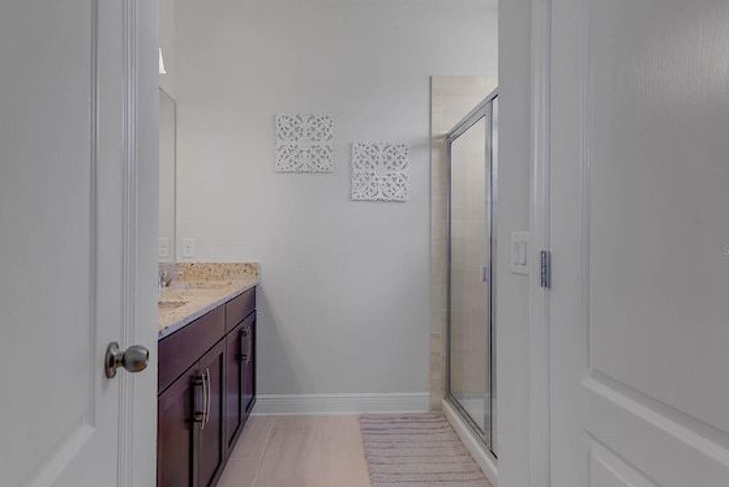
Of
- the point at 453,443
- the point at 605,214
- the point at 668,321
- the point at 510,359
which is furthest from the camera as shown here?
the point at 453,443

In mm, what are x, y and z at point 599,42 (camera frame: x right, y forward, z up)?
(454, 865, 388)

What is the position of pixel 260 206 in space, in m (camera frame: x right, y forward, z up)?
(-0.67, 2.83, 0.23)

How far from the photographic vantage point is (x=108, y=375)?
695 mm

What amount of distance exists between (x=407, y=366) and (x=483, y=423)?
0.70m

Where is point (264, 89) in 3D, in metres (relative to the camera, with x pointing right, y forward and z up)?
(-0.65, 2.85, 0.99)

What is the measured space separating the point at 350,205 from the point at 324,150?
1.29 feet

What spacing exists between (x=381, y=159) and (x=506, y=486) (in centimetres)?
202

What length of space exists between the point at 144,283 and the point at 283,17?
2.53 metres

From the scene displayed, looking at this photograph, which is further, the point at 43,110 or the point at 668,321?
the point at 668,321

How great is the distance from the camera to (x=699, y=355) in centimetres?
63

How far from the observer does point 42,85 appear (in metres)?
0.52

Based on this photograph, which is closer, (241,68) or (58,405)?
(58,405)

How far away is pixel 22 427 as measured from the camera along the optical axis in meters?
0.47

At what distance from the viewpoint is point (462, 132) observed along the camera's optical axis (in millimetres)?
2673

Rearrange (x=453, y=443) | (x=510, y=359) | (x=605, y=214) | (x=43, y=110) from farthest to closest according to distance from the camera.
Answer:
(x=453, y=443) → (x=510, y=359) → (x=605, y=214) → (x=43, y=110)

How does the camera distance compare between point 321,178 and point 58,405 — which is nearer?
point 58,405

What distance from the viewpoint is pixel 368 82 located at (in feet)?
9.55

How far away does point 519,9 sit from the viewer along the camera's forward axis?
4.16 feet

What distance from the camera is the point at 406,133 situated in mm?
2917

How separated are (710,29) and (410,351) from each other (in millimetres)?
2496

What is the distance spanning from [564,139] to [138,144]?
2.91ft

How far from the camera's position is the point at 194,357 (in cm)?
148
